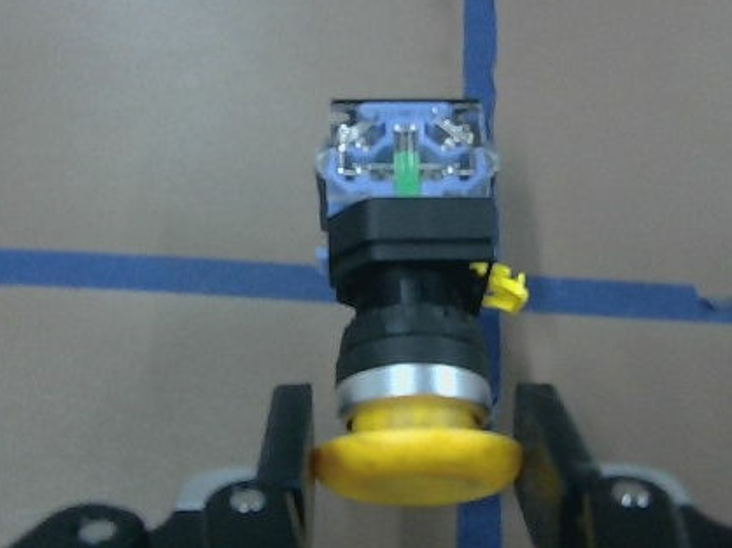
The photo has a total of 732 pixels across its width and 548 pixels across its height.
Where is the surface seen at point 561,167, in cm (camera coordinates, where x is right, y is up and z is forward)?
(5.3, 2.9, 22.2)

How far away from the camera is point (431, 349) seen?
0.146m

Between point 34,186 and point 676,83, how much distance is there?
0.596ft

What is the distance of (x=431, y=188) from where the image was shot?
0.163 meters

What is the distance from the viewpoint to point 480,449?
0.139 m

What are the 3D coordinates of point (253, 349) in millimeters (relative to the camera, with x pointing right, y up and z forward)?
(-27, -18, 200)

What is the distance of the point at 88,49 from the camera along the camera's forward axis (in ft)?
0.777

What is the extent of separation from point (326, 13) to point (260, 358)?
0.109m

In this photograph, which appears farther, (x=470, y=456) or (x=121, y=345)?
(x=121, y=345)

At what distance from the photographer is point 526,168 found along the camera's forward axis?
222 millimetres

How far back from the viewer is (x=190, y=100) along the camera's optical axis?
0.755ft

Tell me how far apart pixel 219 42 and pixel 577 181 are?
11.0 centimetres

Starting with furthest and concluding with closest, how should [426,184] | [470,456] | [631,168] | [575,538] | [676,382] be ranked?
[631,168] > [676,382] > [426,184] > [470,456] > [575,538]

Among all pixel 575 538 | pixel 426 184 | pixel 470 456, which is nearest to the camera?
pixel 575 538

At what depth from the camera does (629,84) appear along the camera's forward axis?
0.767 feet

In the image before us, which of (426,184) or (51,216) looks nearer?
(426,184)

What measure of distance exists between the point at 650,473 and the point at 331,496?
7.2 centimetres

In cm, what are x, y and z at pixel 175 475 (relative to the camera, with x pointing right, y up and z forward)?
(-4.3, -4.6, 18.8)

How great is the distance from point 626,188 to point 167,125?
12.7 cm

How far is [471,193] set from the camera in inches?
6.42

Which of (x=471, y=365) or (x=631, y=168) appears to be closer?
(x=471, y=365)

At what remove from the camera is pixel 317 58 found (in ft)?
0.776

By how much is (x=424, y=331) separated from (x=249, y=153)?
9.7cm
